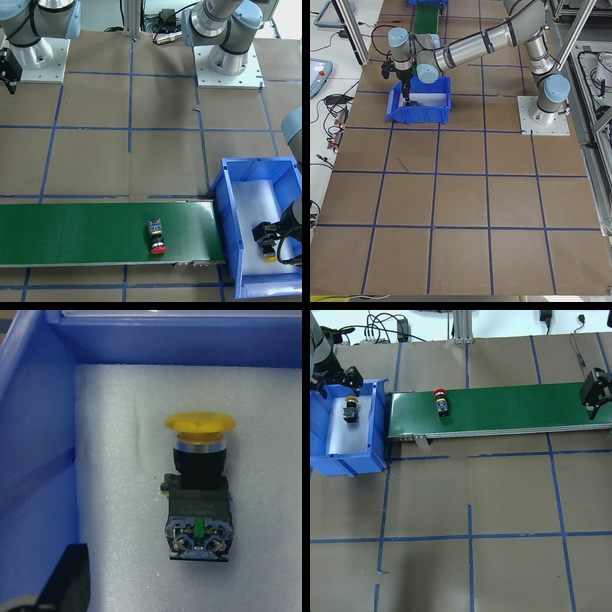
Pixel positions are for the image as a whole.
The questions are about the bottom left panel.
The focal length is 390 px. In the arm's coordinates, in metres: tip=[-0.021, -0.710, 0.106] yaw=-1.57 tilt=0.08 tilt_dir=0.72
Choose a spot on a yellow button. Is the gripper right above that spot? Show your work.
Yellow button: pixel (199, 485)
Spot straight below the gripper: (204, 511)
Gap right in the image ≈ -0.002 m
Gap up in the image ≈ 0.014 m
Image right, in the arm's axes = (cos(yaw), sin(yaw)) = (cos(-1.57), sin(-1.57)) = (0.001, -1.000)
Image up, in the arm's axes = (-sin(yaw), cos(yaw)) = (1.000, 0.001)
Move = gap right × image right + gap up × image up = -0.002 × (0.001, -1.000) + 0.014 × (1.000, 0.001) = (0.014, 0.002) m
Target = tip + move = (-0.021, -0.710) + (0.014, 0.002) = (-0.007, -0.708) m
Length of the move = √(0.014² + 0.002²) = 0.014 m
Lined up (within 0.02 m)? 0.014 < 0.02, so yes
